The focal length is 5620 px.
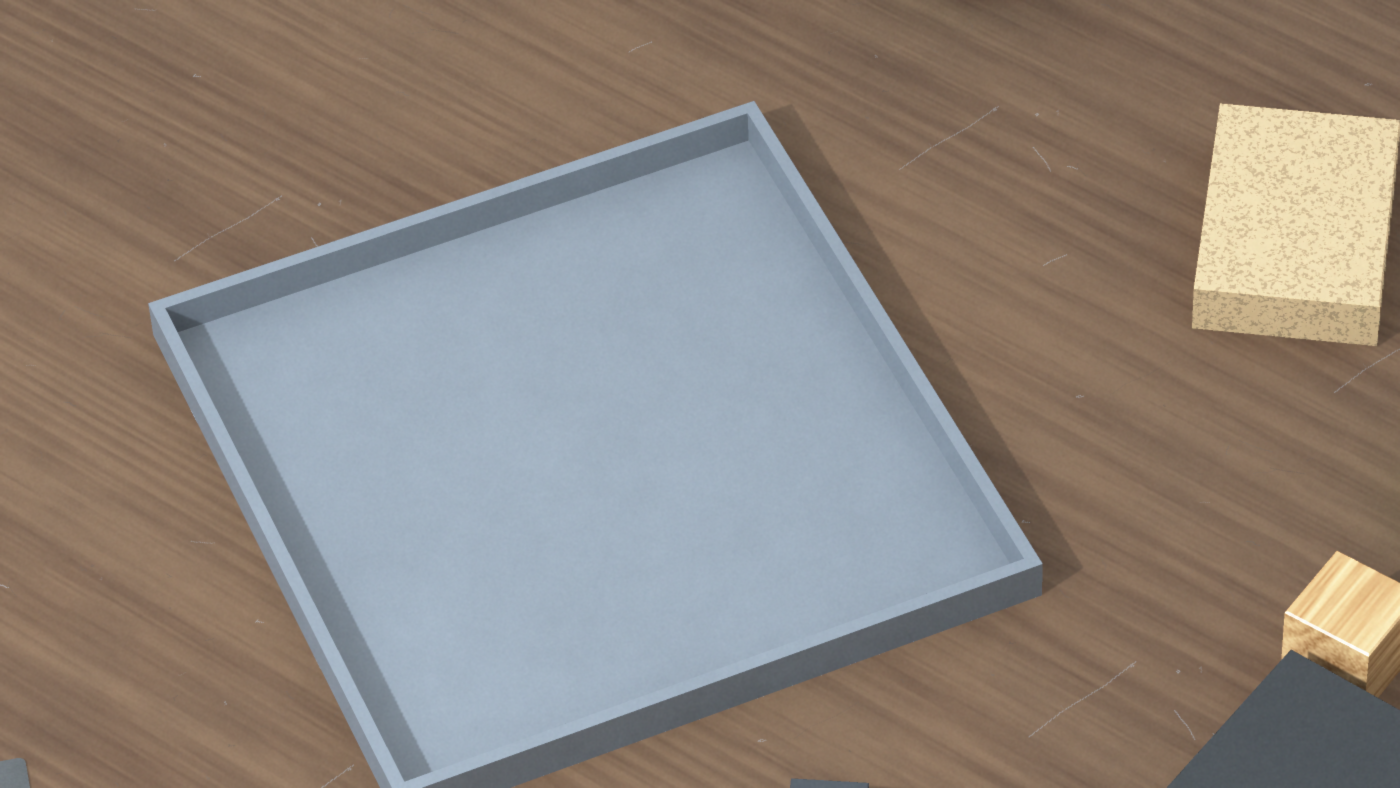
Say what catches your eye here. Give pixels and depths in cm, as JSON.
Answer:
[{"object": "tray", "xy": [589, 457], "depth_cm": 242.5}]

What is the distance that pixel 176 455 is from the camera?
243.8cm

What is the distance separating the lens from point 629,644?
7.728 ft

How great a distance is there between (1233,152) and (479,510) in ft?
1.24

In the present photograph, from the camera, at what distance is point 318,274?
8.177 feet

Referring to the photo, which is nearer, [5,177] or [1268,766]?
[1268,766]

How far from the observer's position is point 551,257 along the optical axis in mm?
2503

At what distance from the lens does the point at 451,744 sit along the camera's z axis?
2.32 meters

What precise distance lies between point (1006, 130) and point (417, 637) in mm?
389

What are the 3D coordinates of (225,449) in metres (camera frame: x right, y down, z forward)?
(-0.204, 0.024, 2.411)

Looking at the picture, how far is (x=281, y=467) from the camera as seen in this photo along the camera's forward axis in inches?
95.55

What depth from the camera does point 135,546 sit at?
2404 millimetres

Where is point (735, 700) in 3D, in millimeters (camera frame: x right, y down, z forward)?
(15, 127, 2333)

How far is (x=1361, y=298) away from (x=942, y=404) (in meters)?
0.19

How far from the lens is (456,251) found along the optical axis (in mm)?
2508

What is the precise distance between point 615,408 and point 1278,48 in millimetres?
370

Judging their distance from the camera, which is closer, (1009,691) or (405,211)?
(1009,691)

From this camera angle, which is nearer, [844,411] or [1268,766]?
[1268,766]
